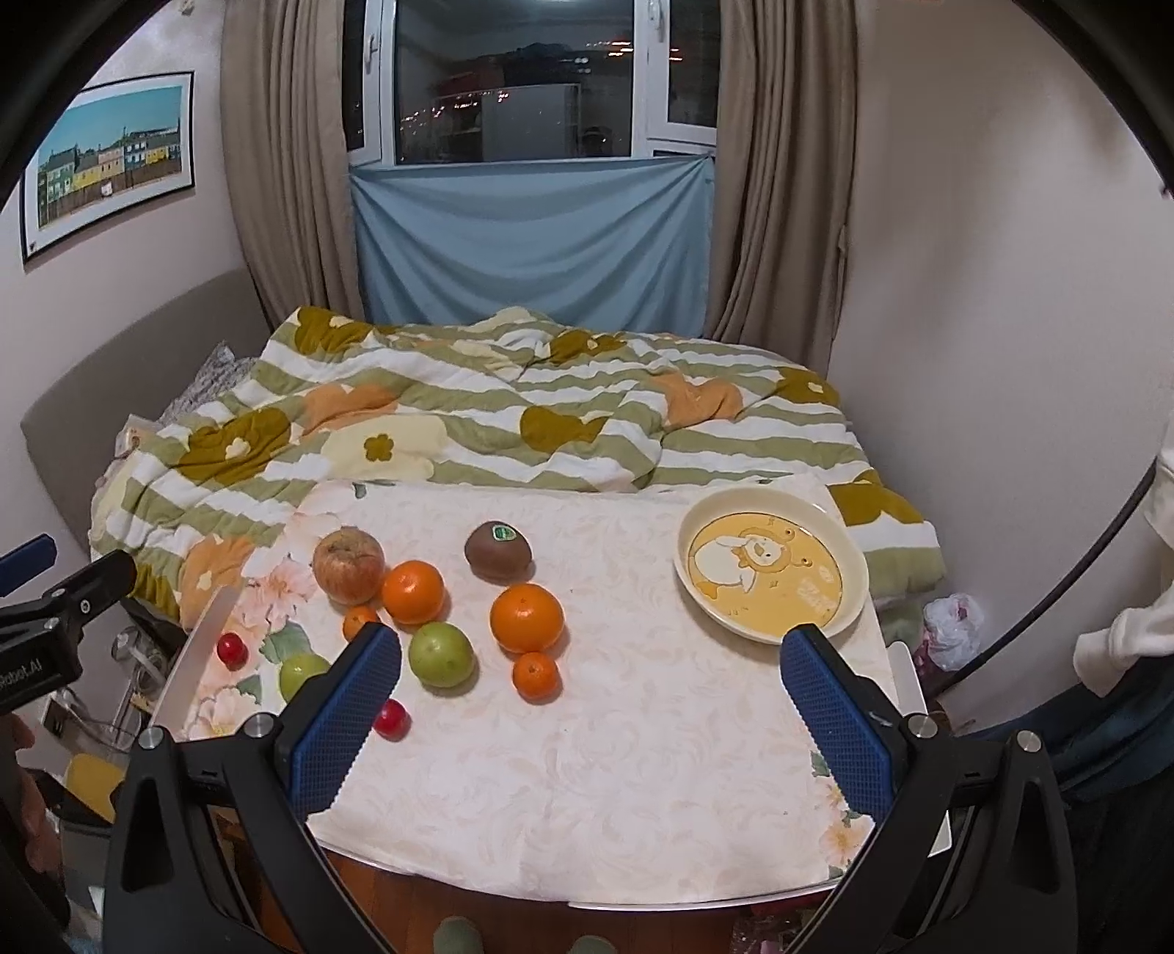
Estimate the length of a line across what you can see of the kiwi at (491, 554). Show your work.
True span ≈ 6.1 cm
Edge pixels: (466, 560), (530, 546)
Span in pixels = √((530 - 466)² + (560 - 546)²) = 66 px
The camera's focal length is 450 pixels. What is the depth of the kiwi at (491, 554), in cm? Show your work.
Depth = focal length · true span / span in pixels = 450 · 6.1 / 66 = 41.6 cm
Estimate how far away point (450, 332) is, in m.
1.330
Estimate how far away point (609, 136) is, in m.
1.147
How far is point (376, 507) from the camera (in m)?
0.489
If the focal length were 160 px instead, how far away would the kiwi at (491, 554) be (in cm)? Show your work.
Depth = focal length · true span / span in pixels = 160 · 6.1 / 66 = 14.8 cm
